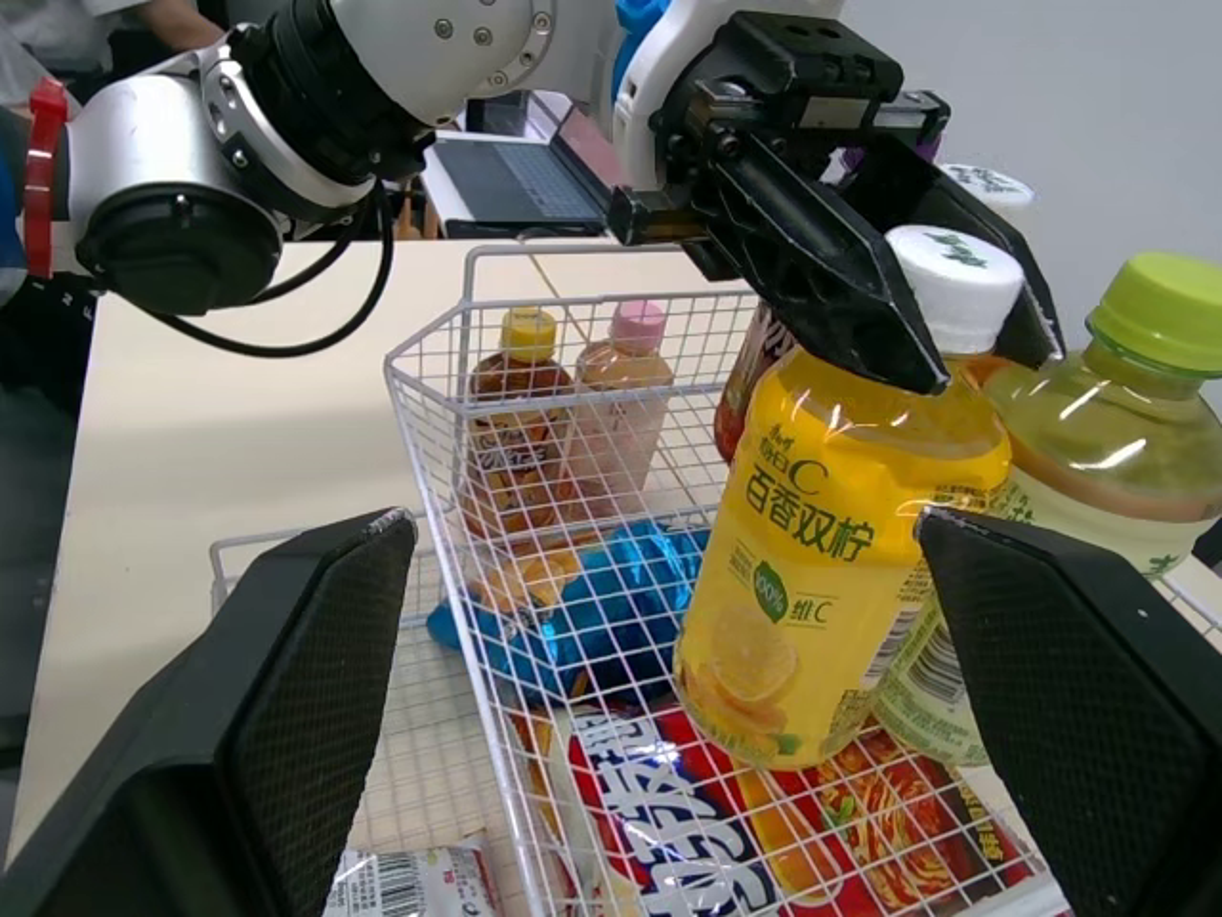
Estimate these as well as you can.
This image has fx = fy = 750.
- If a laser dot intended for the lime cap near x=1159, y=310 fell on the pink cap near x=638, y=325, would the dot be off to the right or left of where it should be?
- Left.
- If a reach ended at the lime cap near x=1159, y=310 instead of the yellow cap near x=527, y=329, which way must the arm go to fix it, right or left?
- Left.
